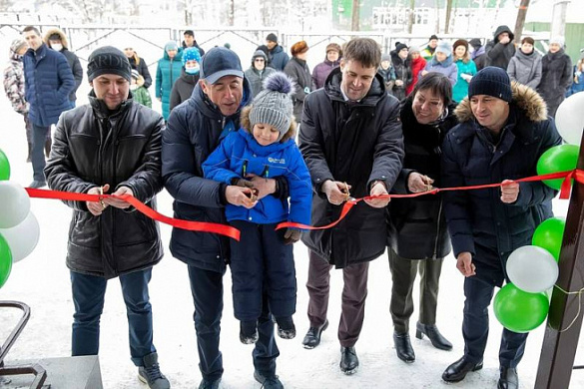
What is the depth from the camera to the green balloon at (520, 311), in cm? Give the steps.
Edges: (493, 307), (549, 307)
True span across the view ≈ 25.5 cm
Span in pixels = 549 − 493 = 56 px
Focal length ≈ 510 px
Distance from the camera = focal length × true span ÷ span in pixels = 510 × 25.5 ÷ 56 = 232.2 cm
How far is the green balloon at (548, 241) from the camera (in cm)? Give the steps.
Edges: (564, 219), (556, 260)
True span across the view ≈ 18.9 cm
Span in pixels = √((564 − 556)² + (260 − 219)²) = 42 px
Distance from the camera = focal length × true span ÷ span in pixels = 510 × 18.9 ÷ 42 = 229.5 cm
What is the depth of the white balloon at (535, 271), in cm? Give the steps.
Edges: (505, 268), (558, 268)
True span across the view ≈ 22.9 cm
Span in pixels = 558 − 505 = 53 px
Distance from the camera = focal length × true span ÷ span in pixels = 510 × 22.9 ÷ 53 = 220.4 cm
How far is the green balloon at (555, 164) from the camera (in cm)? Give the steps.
Edges: (576, 145), (545, 185)
True span across the view ≈ 22.5 cm
Span in pixels = √((576 − 545)² + (185 − 145)²) = 51 px
Distance from the camera = focal length × true span ÷ span in pixels = 510 × 22.5 ÷ 51 = 225.0 cm
